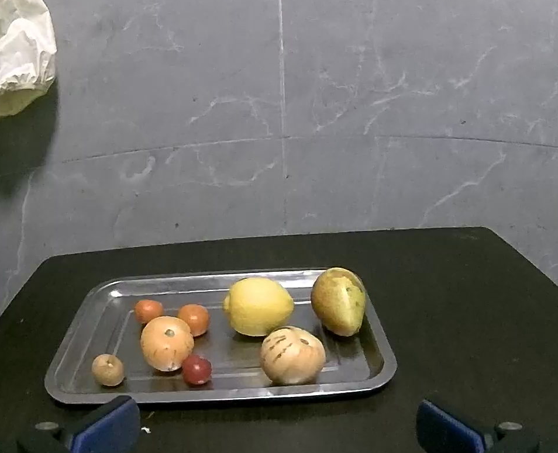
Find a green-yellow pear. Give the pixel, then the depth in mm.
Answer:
(338, 300), 363 mm

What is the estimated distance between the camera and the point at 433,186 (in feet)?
1.927

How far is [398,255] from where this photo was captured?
525mm

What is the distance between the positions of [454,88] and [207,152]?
345 millimetres

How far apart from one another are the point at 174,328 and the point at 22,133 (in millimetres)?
385

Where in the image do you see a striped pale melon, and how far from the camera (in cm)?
(293, 355), 29.7 cm

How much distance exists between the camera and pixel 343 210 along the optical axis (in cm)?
59.2

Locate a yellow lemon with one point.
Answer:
(258, 306)

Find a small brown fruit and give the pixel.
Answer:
(109, 370)

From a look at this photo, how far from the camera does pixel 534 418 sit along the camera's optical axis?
262 mm

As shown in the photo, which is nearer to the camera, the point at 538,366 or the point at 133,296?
the point at 538,366

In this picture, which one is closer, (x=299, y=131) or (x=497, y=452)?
(x=497, y=452)

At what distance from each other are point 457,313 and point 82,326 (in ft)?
1.230

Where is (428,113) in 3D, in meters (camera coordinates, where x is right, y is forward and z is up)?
(0.202, 0.550, 0.158)

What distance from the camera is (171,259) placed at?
0.538 meters

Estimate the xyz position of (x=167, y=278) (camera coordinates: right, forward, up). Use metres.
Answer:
(-0.123, 0.460, -0.056)

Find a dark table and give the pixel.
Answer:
(479,334)

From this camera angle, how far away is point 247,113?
0.537 m

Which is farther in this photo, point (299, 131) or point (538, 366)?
point (299, 131)

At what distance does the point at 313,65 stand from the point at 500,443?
0.514 meters

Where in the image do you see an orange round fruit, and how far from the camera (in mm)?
[167,343], 325 mm

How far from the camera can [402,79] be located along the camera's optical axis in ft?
1.748

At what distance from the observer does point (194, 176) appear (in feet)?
1.834
